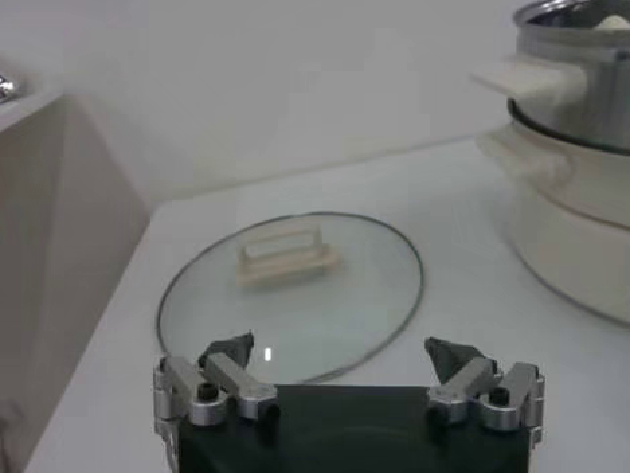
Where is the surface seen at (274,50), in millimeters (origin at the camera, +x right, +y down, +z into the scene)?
(-57, -262, 622)

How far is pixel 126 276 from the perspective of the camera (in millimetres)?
550

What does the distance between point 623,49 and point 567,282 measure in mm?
189

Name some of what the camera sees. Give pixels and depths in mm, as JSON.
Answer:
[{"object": "cover", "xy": [290, 296], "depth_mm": 453}]

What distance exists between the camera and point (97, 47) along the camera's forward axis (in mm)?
605

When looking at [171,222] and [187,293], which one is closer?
[187,293]

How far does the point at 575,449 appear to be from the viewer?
274 mm

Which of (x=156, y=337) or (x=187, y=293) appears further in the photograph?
(x=187, y=293)

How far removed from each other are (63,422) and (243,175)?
0.438 metres

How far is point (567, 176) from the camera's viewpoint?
317mm

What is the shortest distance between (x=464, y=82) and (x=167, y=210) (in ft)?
1.624

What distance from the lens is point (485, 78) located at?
0.319m

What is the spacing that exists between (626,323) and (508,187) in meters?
0.254

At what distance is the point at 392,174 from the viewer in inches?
25.44

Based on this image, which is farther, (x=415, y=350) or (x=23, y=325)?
(x=23, y=325)

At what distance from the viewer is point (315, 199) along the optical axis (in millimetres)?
627

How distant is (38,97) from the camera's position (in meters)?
0.571

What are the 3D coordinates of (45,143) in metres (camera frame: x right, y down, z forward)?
(-0.404, -0.139, 0.665)
